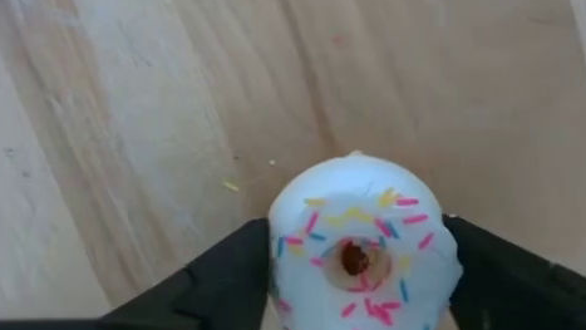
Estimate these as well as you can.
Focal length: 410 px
[request] How far sideways must you move the gripper to be aligned with the tiny white donut near (365,265)? Answer in a sentence.
[reply] Taken left-right from the claw, the tiny white donut near (365,265) is located 0.002 meters to the right.
